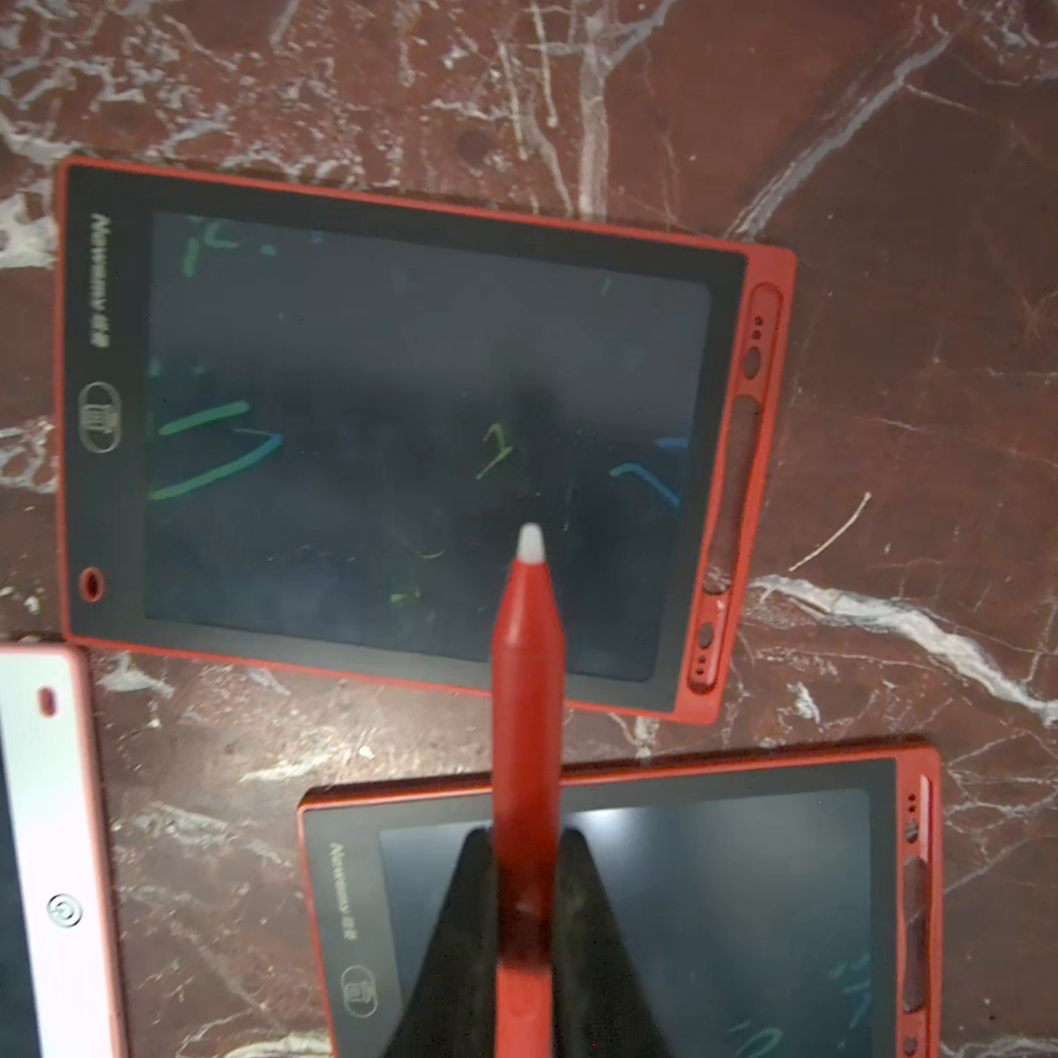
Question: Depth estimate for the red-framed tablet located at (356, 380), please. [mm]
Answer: 188 mm

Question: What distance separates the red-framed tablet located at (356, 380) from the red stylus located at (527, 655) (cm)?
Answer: 13.1 cm

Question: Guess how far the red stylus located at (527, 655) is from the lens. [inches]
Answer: 3.3 in

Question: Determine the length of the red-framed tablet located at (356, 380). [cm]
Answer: 22.6 cm

